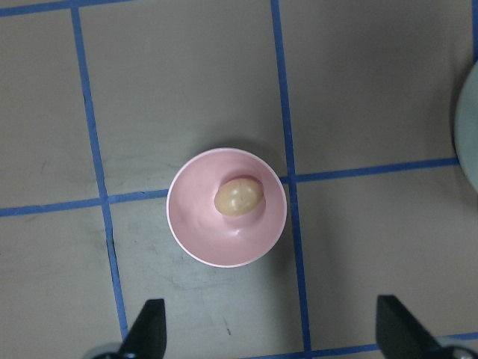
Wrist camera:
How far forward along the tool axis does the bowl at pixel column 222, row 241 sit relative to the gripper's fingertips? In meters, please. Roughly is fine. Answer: 0.27 meters
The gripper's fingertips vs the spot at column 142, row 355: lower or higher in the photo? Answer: higher
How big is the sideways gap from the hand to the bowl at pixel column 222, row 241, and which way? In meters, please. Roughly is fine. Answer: left 0.04 meters
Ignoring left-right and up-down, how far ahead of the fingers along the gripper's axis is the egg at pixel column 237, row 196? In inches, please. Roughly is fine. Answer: 10 inches
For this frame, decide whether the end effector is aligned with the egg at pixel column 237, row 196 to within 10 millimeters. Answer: no
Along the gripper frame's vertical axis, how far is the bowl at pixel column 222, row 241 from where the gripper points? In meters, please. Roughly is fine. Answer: down 0.05 meters
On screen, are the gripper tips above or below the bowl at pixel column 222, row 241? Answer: below
